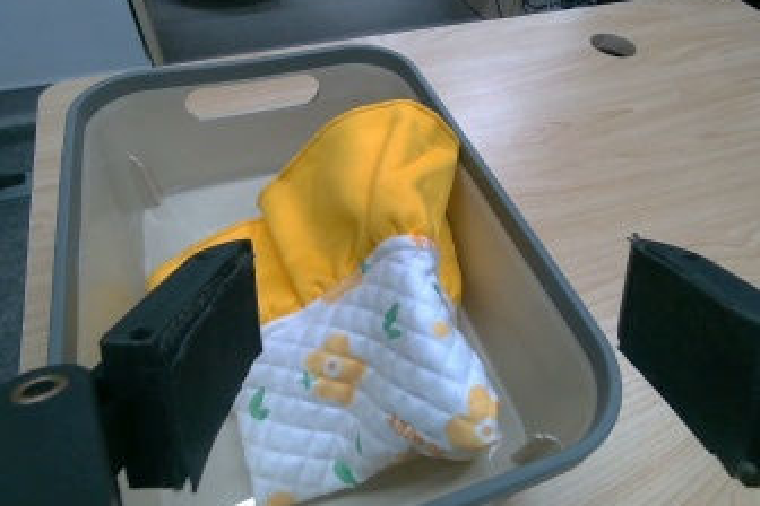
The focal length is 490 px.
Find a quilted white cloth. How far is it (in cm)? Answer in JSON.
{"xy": [367, 389], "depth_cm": 20.7}
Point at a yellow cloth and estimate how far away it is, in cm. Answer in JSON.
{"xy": [360, 188], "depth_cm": 22.4}
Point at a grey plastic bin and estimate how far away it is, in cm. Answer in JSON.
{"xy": [170, 163], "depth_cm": 31.8}
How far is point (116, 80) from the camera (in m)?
0.271
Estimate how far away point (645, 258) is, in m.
0.090
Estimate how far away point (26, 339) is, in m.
0.268
